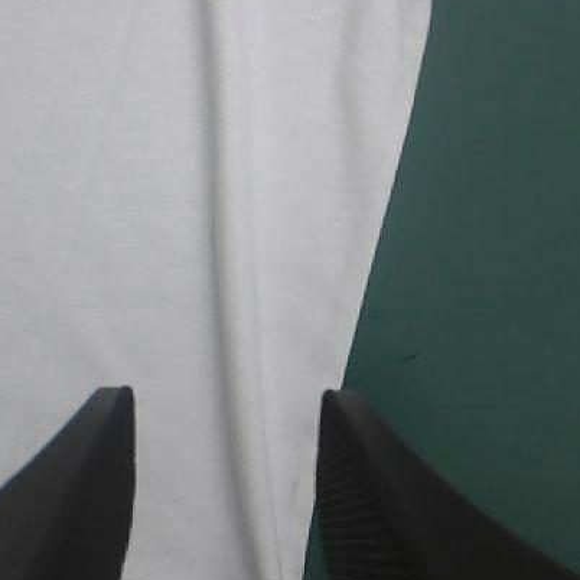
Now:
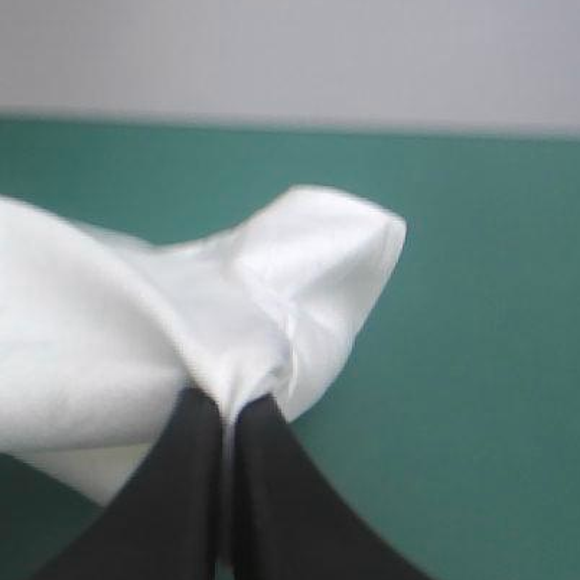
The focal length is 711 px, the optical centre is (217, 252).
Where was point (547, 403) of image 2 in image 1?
out of view
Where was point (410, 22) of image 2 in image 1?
out of view
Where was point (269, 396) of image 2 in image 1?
on the gripper
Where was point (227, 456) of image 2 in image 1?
on the gripper
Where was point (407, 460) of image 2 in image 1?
out of view
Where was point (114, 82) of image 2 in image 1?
out of view
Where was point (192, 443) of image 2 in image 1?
on the gripper
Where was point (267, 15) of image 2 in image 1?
out of view
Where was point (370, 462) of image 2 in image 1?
out of view
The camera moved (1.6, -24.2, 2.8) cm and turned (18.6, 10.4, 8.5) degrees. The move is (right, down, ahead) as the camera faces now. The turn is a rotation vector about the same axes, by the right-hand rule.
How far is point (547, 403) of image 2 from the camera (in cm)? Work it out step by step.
In image 1: out of view, so can't triangulate
Depth by eye ≈ 40.3 cm
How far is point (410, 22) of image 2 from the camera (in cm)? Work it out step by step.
In image 1: out of view, so can't triangulate
Depth by eye ≈ 55.0 cm
